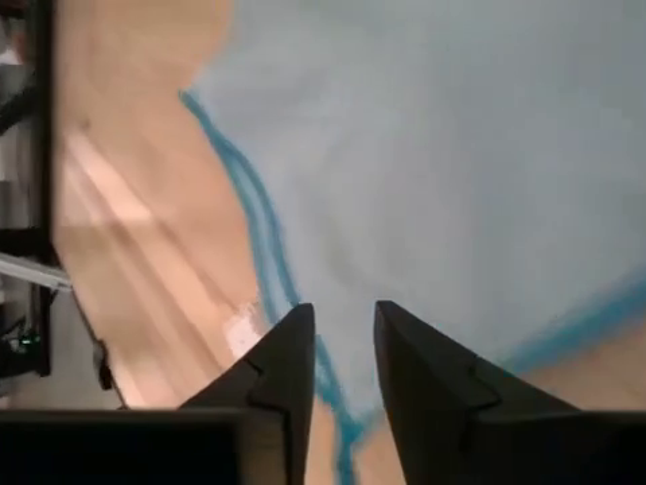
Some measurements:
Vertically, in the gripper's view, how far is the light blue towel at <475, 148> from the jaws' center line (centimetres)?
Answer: Up by 3.6 centimetres
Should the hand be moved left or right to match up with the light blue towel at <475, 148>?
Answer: Right
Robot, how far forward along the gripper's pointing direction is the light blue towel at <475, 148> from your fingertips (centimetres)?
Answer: Approx. 4.7 centimetres
